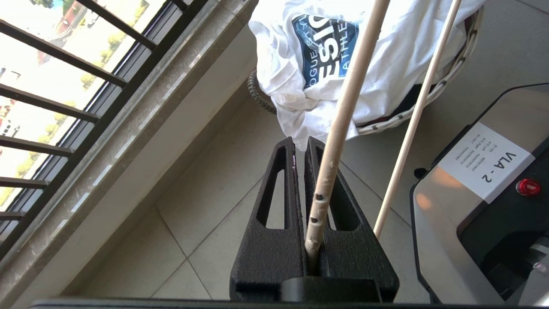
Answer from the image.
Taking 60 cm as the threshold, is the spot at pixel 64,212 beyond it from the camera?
Yes.

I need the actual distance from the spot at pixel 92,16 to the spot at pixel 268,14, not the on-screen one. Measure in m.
Close to 0.409 m.

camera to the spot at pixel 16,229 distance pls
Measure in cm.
Looks like 85.9 cm.

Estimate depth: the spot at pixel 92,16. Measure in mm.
Maybe 635 mm.

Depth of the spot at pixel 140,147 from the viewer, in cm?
It's 82.7 cm away.

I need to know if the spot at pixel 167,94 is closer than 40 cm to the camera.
No.

